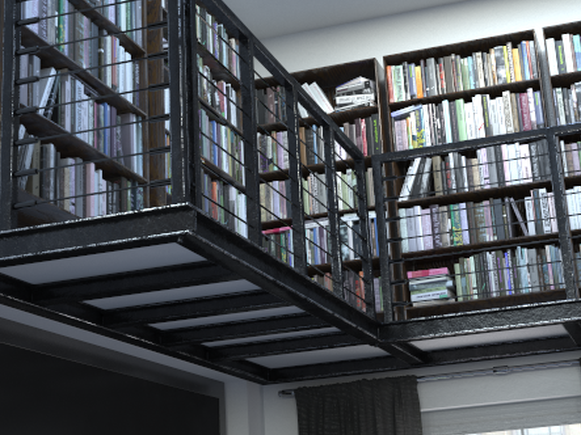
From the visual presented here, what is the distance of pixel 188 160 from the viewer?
11.5 ft

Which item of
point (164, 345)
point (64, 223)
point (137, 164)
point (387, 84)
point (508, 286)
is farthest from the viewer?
point (387, 84)

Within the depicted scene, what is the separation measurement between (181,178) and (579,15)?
3.75 metres

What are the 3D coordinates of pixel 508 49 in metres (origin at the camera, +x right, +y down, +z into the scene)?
(1.19, -0.92, 6.29)

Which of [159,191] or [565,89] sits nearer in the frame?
[159,191]

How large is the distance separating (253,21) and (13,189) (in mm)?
3444

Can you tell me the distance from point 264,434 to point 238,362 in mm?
594

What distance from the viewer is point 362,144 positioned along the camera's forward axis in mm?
6436

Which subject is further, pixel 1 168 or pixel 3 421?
pixel 3 421

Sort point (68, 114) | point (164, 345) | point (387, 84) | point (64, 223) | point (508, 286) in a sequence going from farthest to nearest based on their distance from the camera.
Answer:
point (387, 84)
point (508, 286)
point (164, 345)
point (68, 114)
point (64, 223)

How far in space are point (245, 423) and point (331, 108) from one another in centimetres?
180

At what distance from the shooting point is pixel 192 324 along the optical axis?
5.11 m

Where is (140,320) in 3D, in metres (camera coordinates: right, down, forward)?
(-0.59, 0.40, 4.64)

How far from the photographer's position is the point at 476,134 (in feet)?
20.4

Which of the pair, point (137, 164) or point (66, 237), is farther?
point (137, 164)

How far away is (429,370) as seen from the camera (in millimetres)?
6273

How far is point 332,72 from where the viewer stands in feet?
21.9

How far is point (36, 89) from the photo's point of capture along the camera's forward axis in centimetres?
403

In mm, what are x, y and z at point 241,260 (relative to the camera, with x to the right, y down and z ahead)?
(-154, 136, 3756)

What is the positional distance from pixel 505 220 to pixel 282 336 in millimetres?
1388

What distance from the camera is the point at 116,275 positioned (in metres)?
4.11

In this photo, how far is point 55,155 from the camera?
412cm

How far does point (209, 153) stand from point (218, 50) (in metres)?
0.65
